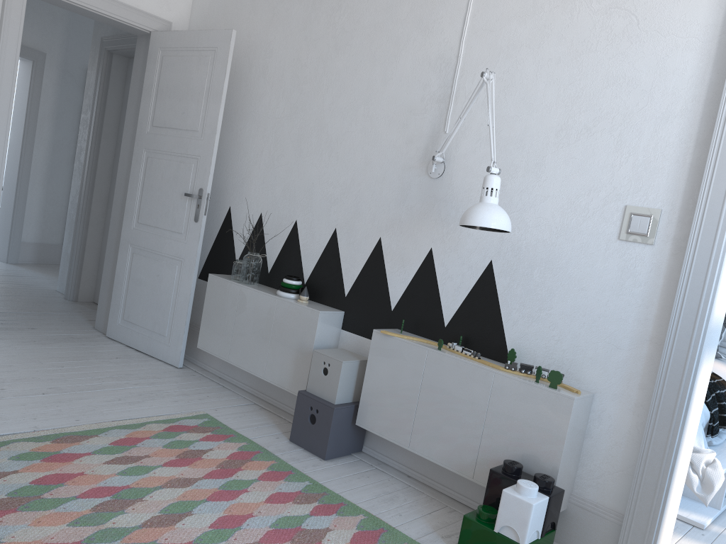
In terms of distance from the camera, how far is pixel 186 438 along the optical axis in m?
2.80

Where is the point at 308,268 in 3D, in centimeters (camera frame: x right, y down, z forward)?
(-30, -5, 342)

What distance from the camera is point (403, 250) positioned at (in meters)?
3.00

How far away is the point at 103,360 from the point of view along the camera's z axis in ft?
12.3

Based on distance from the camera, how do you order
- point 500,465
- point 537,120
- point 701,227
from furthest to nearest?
1. point 537,120
2. point 500,465
3. point 701,227

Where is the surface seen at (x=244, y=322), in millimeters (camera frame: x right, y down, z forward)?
(-655, 253, 3487)

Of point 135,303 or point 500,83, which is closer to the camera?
point 500,83

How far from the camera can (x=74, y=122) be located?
684 centimetres

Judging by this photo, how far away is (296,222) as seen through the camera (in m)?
3.51

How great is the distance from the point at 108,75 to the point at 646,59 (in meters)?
4.25

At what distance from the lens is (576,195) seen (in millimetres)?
2445

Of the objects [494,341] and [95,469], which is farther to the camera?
[494,341]

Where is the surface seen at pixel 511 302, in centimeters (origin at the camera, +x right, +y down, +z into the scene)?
(62, 10, 261)

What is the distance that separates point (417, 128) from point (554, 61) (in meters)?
0.70

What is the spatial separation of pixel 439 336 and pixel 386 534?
0.91 metres

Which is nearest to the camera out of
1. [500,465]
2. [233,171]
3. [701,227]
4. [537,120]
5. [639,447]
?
[701,227]

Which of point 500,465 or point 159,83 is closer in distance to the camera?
point 500,465

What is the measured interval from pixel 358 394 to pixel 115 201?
244cm

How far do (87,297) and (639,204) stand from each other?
452 cm

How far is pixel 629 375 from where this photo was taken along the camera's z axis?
2.28m

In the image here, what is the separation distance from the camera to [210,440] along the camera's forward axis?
2.83 m

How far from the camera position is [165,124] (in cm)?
400

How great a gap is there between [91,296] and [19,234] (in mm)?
1811
